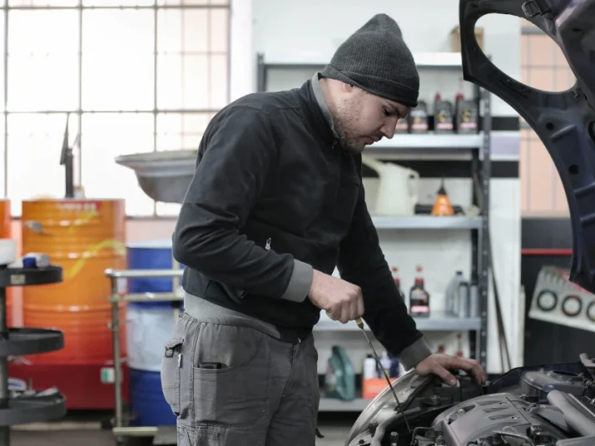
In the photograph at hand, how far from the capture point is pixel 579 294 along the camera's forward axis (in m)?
4.85

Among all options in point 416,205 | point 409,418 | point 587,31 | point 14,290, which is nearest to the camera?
point 587,31

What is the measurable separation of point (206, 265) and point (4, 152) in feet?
19.6

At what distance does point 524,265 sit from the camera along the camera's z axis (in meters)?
5.02

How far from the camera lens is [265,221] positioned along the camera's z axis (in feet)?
5.77

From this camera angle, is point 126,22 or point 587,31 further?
point 126,22

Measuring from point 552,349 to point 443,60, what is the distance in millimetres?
1992

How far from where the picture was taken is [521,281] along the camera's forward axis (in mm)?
5023

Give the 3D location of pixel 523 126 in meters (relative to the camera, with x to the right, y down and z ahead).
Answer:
(1.65, -0.70, 5.76)

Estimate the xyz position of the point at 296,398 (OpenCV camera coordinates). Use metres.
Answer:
(0.00, 0.40, 1.83)

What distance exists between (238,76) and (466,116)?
1.56m

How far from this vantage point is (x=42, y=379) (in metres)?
4.98

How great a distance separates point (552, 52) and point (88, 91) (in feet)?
13.8

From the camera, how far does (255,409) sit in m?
1.75

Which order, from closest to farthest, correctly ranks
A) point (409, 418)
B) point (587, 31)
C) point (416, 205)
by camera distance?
1. point (587, 31)
2. point (409, 418)
3. point (416, 205)

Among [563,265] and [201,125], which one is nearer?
[563,265]

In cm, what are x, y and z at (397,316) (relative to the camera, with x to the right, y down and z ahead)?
(26, 24, 206)

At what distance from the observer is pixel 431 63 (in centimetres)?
432

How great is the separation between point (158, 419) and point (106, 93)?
145 inches

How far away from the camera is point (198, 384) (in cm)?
173

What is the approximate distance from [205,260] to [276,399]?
40 cm

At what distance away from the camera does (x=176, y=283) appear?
14.1ft

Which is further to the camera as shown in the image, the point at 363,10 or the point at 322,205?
the point at 363,10
